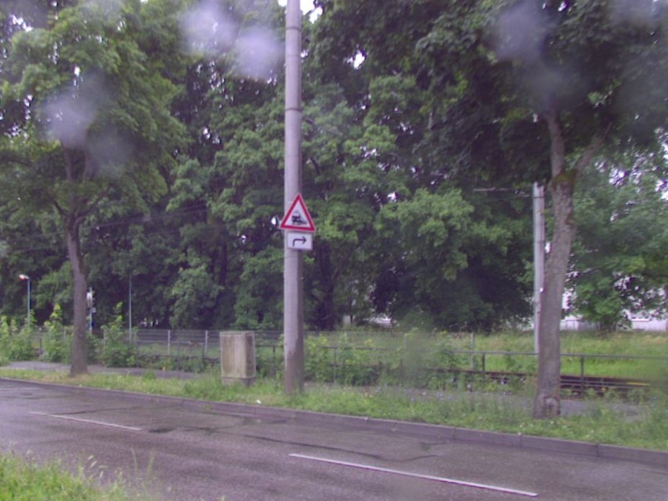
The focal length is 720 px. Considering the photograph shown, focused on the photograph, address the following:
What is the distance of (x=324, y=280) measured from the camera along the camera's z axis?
3812 centimetres

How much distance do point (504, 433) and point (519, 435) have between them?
0.67ft

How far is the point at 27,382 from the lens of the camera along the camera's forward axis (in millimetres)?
18045

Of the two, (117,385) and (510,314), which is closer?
(117,385)

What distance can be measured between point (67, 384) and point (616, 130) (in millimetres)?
13061

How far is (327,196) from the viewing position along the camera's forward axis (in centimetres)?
3397

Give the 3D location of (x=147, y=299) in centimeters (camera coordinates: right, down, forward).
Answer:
(-994, 251, 3726)

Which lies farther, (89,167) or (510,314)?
(510,314)

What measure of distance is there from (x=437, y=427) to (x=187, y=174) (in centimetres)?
2720

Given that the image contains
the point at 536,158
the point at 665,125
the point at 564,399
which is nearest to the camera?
the point at 564,399

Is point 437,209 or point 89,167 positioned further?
point 437,209

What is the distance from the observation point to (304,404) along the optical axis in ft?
44.4

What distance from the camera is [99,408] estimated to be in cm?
1356

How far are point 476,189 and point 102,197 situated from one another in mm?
19874

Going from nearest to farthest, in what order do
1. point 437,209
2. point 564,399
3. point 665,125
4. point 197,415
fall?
point 564,399
point 665,125
point 197,415
point 437,209

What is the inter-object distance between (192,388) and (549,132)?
8.29 meters

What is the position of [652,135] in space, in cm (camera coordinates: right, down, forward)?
(491, -172, 1235)

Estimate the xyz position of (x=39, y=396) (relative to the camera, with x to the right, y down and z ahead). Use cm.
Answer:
(-667, 320, 1539)

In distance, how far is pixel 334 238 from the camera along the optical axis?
107 feet

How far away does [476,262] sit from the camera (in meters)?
38.1

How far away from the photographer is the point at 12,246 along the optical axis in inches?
1943

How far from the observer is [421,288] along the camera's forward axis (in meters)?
35.2

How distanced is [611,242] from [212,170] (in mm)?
18266
